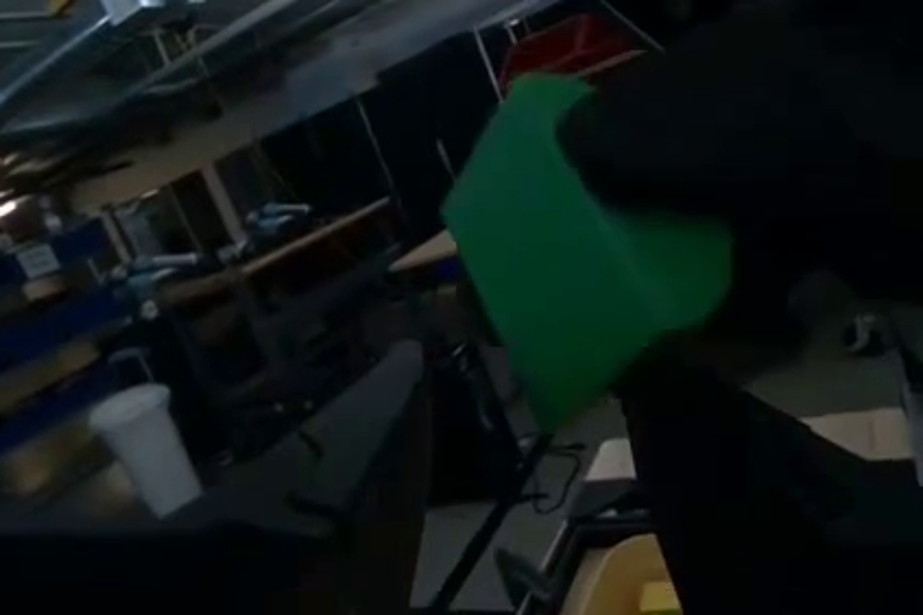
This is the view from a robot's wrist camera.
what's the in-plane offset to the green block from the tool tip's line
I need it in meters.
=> 0.005 m to the right, 0.022 m up
